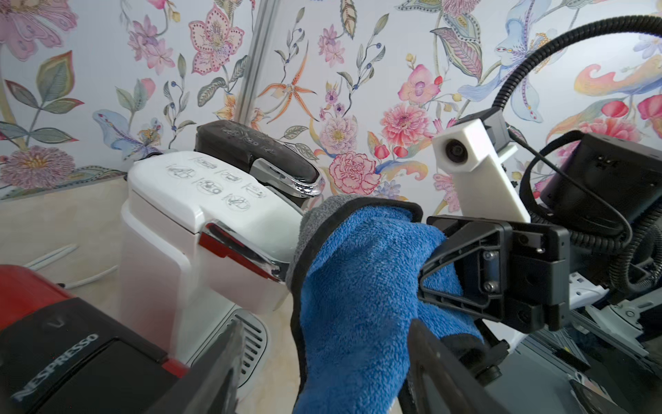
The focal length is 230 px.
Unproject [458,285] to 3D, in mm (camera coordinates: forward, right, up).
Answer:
(168, 95, -57)

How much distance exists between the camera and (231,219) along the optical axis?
201 millimetres

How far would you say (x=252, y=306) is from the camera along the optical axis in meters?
0.23

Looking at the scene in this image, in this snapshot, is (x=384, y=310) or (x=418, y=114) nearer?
(x=384, y=310)

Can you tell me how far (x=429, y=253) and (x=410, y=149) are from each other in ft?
1.76

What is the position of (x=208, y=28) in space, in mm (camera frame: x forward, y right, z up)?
(553, -285, 387)

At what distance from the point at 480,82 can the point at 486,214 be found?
503 mm

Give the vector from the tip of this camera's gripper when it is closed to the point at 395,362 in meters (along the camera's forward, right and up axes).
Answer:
(0.013, 0.032, -0.020)

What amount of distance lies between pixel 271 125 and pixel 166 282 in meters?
0.63

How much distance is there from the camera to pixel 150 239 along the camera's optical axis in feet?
0.70

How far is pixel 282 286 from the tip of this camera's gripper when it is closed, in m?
0.13

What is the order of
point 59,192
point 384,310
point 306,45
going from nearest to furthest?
point 384,310 → point 59,192 → point 306,45

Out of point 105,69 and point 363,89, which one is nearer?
point 105,69

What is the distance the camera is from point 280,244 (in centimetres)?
20.9

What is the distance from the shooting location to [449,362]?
0.07m

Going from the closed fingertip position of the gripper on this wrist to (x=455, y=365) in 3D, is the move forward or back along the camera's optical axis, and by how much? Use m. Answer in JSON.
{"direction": "back", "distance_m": 0.026}

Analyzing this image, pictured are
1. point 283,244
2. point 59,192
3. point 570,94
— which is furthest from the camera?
point 570,94

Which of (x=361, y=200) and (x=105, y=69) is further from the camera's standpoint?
(x=105, y=69)

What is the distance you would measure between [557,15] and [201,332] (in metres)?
0.83

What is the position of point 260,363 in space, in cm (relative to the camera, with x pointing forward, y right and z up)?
(34.2, -10.0, -22.3)

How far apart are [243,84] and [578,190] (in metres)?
0.80

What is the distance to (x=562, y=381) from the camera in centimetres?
60.5

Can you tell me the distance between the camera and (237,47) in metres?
0.65

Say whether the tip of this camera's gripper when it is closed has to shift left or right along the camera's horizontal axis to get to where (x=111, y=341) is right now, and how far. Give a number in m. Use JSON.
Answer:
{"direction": "left", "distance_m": 0.126}

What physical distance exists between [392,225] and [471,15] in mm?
608

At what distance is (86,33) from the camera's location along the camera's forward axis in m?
0.38

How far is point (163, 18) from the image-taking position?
463 mm
